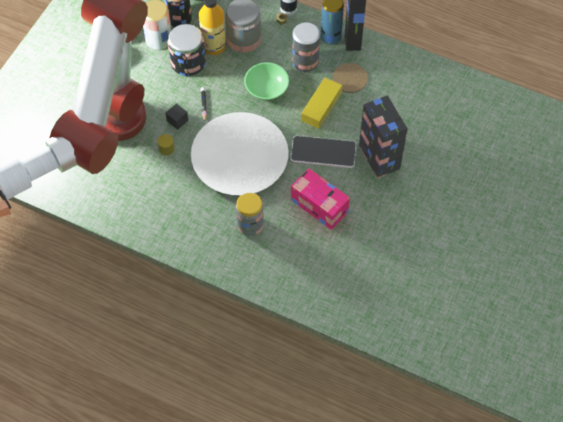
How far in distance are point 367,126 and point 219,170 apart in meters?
0.364

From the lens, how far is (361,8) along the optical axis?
2695 millimetres

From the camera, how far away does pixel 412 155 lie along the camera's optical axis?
2.689 m

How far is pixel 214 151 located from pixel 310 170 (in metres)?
0.253

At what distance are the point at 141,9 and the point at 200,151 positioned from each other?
0.396 meters

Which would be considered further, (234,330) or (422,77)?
(234,330)

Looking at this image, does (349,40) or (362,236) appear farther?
(349,40)

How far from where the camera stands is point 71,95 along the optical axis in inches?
109.11

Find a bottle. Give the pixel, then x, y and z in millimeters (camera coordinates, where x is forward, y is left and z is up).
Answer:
(212,27), at (2737, 167, 445)

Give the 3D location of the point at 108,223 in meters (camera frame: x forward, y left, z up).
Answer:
(2.598, 0.400, -0.028)

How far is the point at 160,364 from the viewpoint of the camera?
120.88 inches

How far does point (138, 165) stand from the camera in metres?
2.673

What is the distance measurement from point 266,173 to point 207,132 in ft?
0.585

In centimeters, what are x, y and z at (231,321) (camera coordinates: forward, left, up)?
(313.3, 13.8, -30.6)

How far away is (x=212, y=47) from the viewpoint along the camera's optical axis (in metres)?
2.805

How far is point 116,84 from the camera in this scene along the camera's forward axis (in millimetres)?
2567

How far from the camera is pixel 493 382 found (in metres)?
2.412
